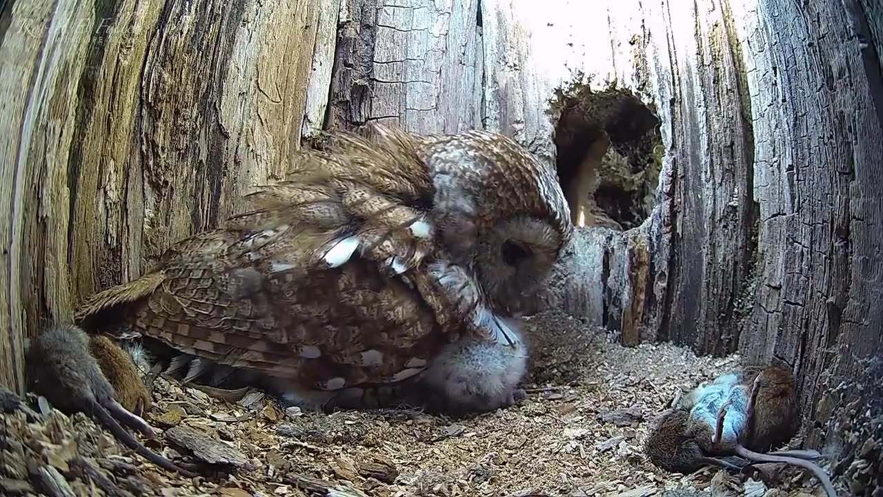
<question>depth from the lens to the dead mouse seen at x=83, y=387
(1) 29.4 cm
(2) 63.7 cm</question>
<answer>2</answer>
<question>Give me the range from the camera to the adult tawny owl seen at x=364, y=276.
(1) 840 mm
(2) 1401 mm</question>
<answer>1</answer>
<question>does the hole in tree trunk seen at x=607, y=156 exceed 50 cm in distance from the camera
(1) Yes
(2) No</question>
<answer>1</answer>
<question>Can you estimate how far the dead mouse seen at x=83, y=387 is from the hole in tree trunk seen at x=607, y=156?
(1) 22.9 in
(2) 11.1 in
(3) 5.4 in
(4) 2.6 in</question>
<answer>1</answer>
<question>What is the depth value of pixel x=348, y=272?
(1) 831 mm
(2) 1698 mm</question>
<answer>1</answer>
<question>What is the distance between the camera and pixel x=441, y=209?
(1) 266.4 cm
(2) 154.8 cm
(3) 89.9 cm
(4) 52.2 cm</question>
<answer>3</answer>
